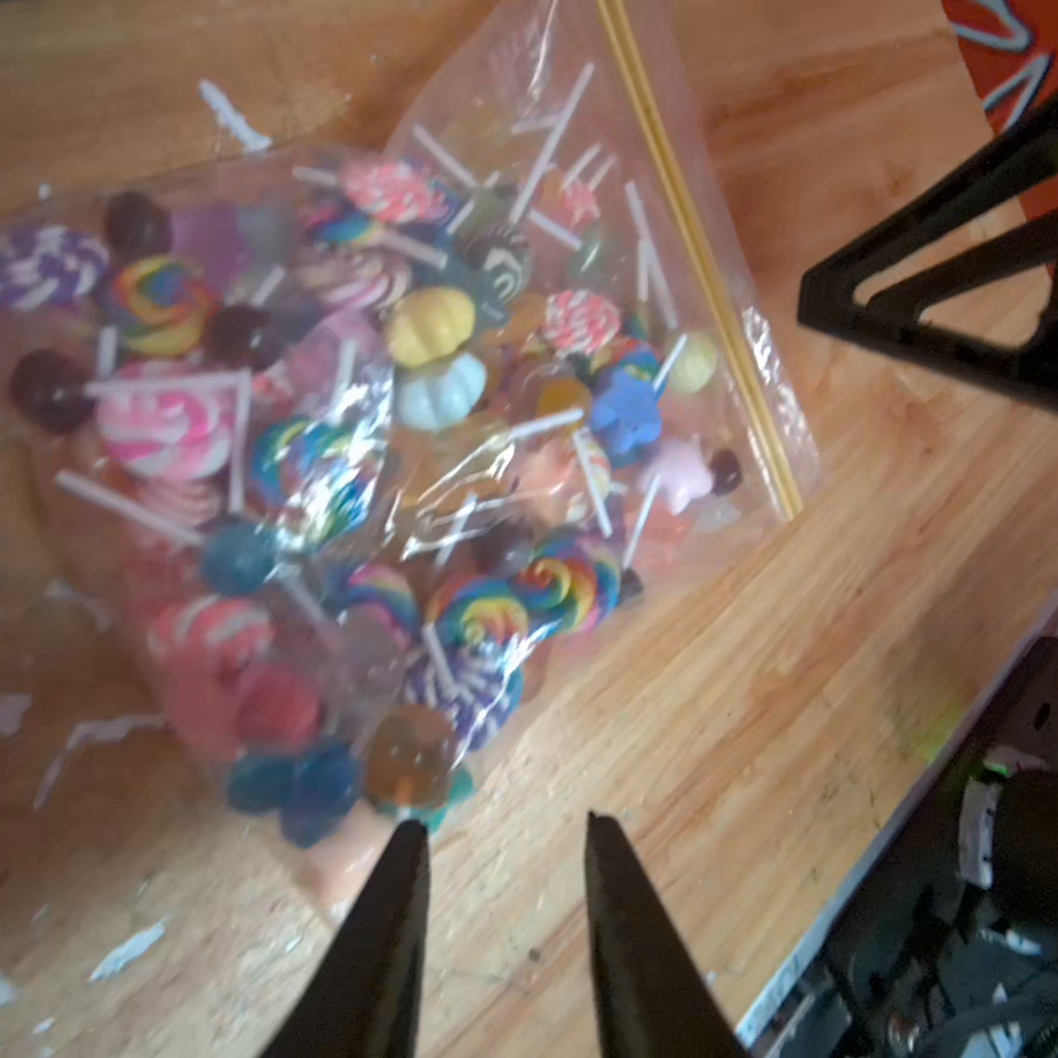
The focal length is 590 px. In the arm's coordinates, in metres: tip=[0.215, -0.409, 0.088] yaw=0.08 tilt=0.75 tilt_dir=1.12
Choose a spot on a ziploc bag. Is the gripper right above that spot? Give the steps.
Ziploc bag: pixel (568, 110)
Going straight down, the gripper lands at: (422, 782)
Offset right in the picture ≈ 0.043 m
Offset up in the picture ≈ 0.173 m
Picture right, in the arm's axes = (cos(yaw), sin(yaw)) = (cos(0.08), sin(0.08)) = (0.997, 0.080)
Picture up, in the arm's axes = (-sin(yaw), cos(yaw)) = (-0.080, 0.997)
Move = offset right · picture right + offset up · picture up = 0.043 · (0.997, 0.080) + 0.173 · (-0.080, 0.997) = (0.029, 0.176) m
Target = tip + move = (0.215, -0.409) + (0.029, 0.176) = (0.244, -0.233) m
Length of the move = √(0.029² + 0.176²) = 0.178 m
Lined up (within 0.02 m)? 0.178 ≥ 0.02, so no
